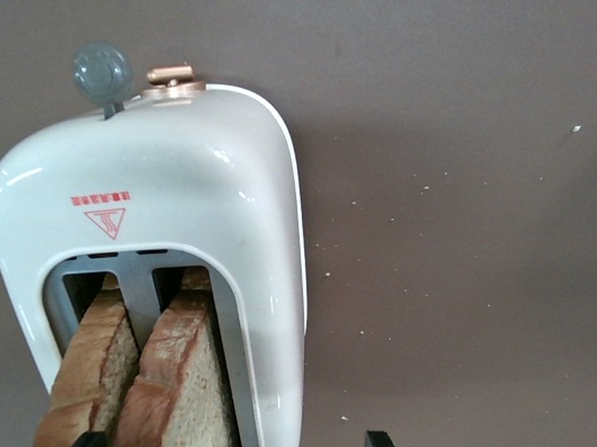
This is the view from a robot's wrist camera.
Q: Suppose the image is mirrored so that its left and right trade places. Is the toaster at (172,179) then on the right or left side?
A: right
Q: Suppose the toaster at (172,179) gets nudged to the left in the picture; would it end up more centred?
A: no
